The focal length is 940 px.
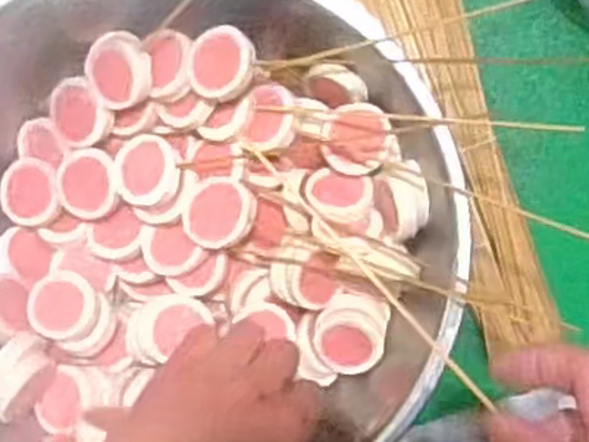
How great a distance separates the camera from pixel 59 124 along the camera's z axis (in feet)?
1.80

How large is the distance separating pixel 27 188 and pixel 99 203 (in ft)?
0.15

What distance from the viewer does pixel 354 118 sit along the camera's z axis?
52.3cm

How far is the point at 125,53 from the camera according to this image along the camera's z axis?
519 millimetres

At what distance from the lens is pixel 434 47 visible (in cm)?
57.8

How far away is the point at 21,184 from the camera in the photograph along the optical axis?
55.9cm

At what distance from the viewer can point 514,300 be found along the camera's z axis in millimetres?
581

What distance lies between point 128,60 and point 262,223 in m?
0.12

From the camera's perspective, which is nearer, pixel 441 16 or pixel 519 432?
pixel 519 432

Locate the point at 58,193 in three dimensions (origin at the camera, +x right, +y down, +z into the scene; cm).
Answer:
(-13.7, -1.7, 55.4)

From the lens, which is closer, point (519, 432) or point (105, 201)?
point (519, 432)

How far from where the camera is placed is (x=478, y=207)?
1.921 feet

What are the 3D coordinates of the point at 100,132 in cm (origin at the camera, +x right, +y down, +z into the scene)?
(-11.1, -5.1, 54.5)

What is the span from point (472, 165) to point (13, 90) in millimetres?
282

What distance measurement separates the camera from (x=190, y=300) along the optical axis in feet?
1.78

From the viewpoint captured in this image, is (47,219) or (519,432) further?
(47,219)

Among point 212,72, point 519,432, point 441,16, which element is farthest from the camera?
point 441,16

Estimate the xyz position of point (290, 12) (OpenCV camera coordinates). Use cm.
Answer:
(-0.3, -12.9, 57.2)

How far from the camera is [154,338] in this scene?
0.54m

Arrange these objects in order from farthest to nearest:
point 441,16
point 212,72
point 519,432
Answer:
point 441,16 → point 212,72 → point 519,432

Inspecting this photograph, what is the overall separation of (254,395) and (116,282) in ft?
0.54

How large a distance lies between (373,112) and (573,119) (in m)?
0.17

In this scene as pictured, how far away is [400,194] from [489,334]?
129 mm
